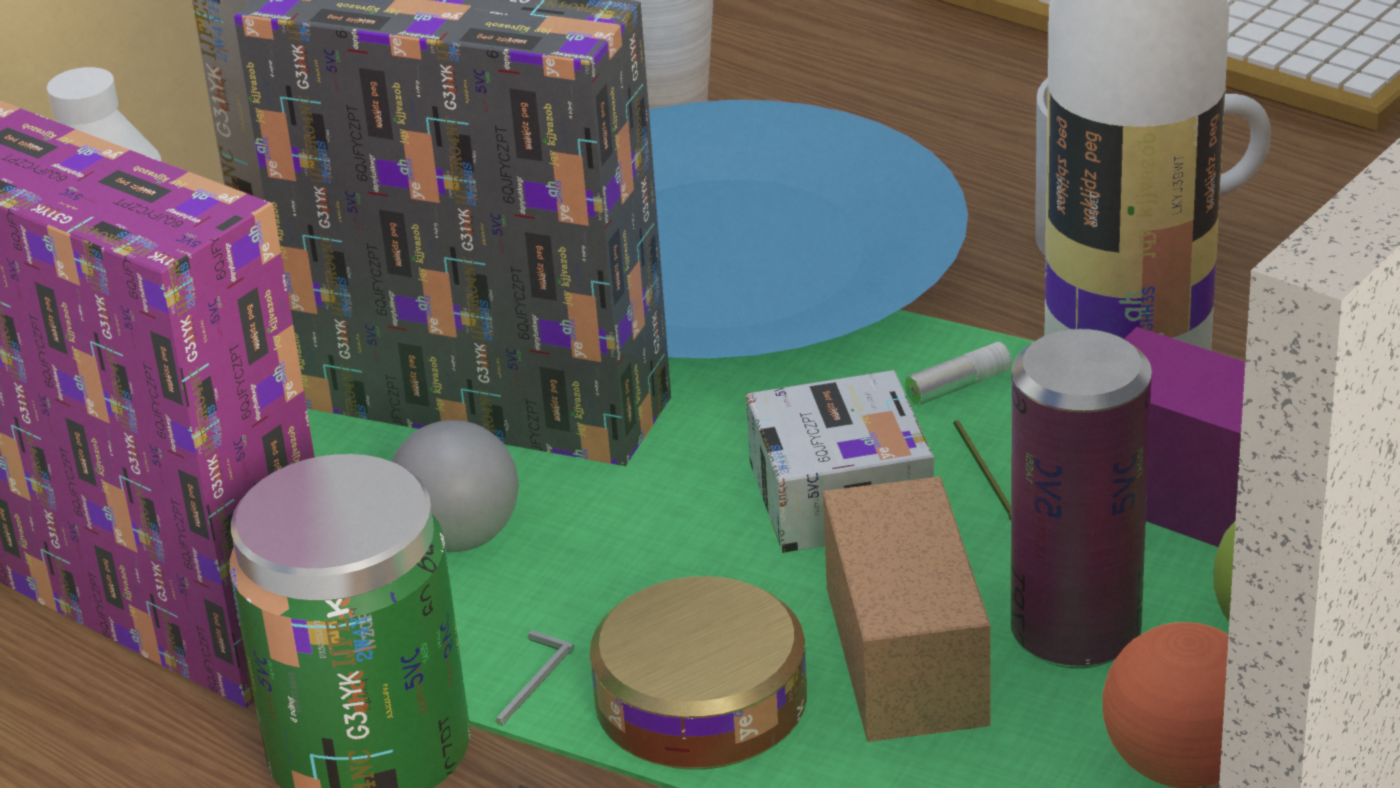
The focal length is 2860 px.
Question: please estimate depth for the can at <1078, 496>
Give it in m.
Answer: 1.09 meters

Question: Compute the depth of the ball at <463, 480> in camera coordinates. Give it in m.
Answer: 1.20 meters

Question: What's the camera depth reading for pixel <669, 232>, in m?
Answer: 1.44 meters

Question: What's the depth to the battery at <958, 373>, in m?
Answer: 1.30 meters

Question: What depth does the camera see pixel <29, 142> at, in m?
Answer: 1.12 meters

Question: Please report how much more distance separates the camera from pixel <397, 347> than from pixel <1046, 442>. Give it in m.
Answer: 0.20 meters

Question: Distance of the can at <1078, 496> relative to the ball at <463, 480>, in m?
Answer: 0.27 meters

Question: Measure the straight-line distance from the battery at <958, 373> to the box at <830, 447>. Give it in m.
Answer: 0.11 meters

